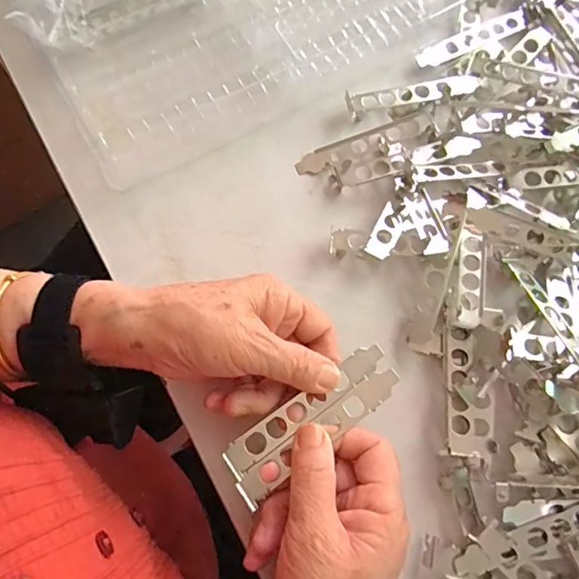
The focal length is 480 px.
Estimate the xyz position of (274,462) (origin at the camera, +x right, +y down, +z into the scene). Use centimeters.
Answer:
(-0.9, 10.5, 29.0)

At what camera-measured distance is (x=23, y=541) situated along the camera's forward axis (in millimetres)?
193

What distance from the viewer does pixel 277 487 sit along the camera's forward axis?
0.945ft

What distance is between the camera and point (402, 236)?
36.2cm

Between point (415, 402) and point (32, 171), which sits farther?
point (32, 171)

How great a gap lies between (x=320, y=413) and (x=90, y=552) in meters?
0.14

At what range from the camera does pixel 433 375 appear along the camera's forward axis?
347 mm

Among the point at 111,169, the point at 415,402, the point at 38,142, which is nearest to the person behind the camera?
the point at 415,402

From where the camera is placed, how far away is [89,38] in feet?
1.28

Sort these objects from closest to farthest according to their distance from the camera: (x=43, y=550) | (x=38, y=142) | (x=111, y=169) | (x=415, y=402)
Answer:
(x=43, y=550)
(x=415, y=402)
(x=111, y=169)
(x=38, y=142)

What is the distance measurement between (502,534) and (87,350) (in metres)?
0.28

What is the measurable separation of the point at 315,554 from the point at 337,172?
0.27 metres

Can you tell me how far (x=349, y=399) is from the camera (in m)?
0.30

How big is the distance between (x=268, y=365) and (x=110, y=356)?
9.6 centimetres

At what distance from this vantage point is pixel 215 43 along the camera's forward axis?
0.41m

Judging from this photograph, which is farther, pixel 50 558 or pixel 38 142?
pixel 38 142

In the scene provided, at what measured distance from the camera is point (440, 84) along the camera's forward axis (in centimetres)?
40.6

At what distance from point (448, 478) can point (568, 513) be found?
2.88 inches

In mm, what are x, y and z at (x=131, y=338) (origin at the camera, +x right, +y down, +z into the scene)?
(-89, 27, 270)

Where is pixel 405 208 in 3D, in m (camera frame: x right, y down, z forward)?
(0.089, -0.063, 0.370)

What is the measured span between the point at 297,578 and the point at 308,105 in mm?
345

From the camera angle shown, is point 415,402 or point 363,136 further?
point 363,136

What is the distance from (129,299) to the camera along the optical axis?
0.901 ft
